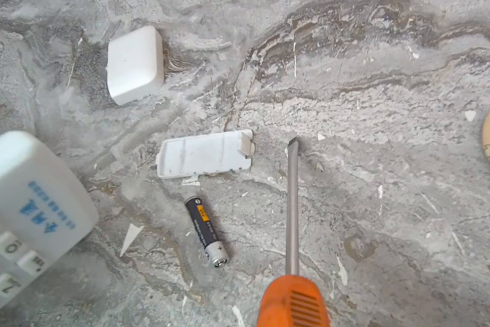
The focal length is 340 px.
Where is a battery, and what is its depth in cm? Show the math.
Location: (211, 242)
Endpoints: (191, 197), (222, 264)
Size in the image = sqrt((222 - 191)**2 + (264 - 197)**2) = 74 px
True size ~ 4.0 cm
Depth = focal length * true size / size in the image = 340 * 4.0 / 74 = 18.4 cm
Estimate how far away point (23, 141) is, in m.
0.11
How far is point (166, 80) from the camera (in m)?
0.24
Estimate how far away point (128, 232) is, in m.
0.20
